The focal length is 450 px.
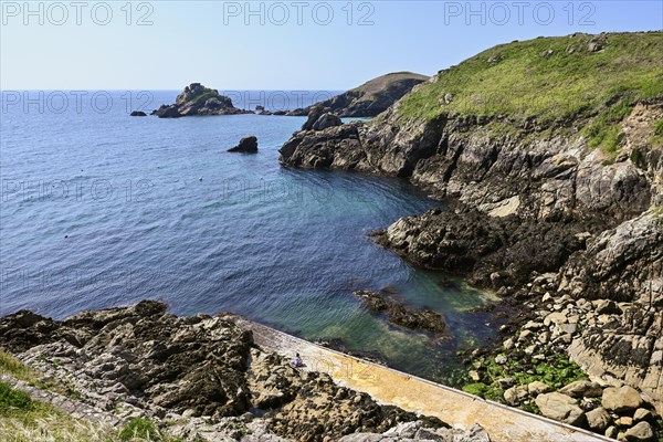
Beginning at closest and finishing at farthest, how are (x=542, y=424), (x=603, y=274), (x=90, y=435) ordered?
1. (x=90, y=435)
2. (x=542, y=424)
3. (x=603, y=274)

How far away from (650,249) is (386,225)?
28535 millimetres

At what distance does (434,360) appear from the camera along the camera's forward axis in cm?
2997

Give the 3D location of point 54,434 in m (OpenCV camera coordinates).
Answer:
(-9.74, 7.53, 15.71)

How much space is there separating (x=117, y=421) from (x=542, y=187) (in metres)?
47.2

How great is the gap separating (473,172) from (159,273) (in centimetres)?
4307

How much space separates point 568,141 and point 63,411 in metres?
55.5

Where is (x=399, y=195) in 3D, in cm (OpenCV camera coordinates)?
(1020, -390, 6700)

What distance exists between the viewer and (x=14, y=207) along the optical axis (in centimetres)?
6825

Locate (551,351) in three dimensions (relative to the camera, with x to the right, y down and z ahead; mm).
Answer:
(14316, 8504, 28984)

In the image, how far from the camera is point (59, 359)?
25938mm

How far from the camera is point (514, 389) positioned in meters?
25.4

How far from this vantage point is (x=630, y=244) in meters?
34.1

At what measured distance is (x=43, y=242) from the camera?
54875 millimetres

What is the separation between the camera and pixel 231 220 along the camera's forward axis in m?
61.7

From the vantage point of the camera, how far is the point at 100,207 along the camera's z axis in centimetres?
6775

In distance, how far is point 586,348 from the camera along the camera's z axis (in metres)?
27.8

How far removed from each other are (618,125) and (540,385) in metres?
37.5

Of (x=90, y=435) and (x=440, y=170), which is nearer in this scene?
(x=90, y=435)

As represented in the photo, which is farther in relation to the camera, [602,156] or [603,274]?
[602,156]

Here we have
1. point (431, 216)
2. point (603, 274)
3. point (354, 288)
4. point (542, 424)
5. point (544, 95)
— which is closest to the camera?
point (542, 424)

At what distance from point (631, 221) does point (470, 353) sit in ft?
60.1

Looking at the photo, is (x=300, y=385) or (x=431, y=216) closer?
(x=300, y=385)
